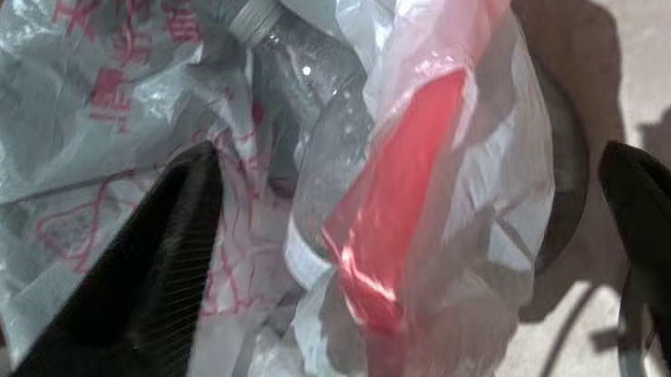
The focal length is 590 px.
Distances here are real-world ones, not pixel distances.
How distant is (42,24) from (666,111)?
0.364 meters

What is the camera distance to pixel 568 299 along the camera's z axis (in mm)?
398

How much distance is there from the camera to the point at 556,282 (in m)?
0.403

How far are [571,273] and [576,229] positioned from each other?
0.031 metres

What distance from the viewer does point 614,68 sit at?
15.43 inches

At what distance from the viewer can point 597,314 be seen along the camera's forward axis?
38.8 centimetres

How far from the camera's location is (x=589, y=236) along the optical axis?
39.4 cm

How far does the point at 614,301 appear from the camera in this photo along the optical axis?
38.2 centimetres

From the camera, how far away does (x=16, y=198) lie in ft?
0.909

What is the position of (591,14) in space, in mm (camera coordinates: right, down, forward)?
(183, -124, 403)

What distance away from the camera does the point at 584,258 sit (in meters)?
0.394

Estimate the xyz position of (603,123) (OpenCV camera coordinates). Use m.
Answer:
(0.186, -0.045, 0.392)

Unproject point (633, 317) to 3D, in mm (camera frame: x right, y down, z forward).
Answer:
(200, 87, 378)

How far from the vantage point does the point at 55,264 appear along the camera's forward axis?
0.932 feet
